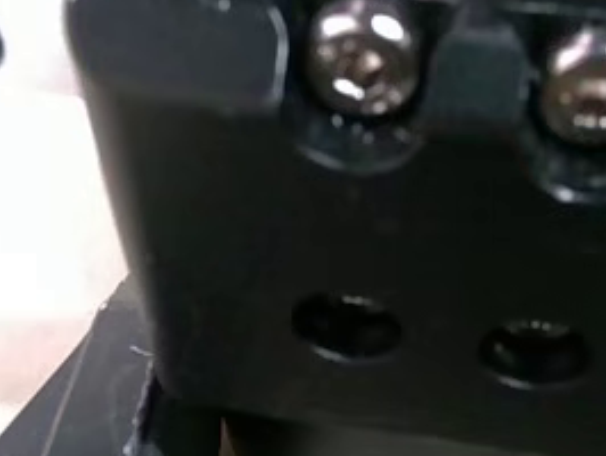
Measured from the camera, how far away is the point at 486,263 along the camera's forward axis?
0.150 feet

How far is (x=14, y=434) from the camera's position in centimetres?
6.5

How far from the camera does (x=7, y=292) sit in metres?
0.11

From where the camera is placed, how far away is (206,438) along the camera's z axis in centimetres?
7.8

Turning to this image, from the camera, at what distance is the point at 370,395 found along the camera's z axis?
2.10 inches

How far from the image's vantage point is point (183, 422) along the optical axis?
0.07m

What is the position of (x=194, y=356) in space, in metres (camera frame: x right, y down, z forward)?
(-0.006, 0.008, 0.054)

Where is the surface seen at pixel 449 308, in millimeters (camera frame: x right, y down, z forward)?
(8, 4, 48)

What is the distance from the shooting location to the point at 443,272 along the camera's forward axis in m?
0.05

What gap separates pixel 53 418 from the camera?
6.6 centimetres

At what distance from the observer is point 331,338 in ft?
0.17

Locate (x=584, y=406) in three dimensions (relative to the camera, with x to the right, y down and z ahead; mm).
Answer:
(16, 10, 51)

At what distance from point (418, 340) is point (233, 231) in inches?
0.47
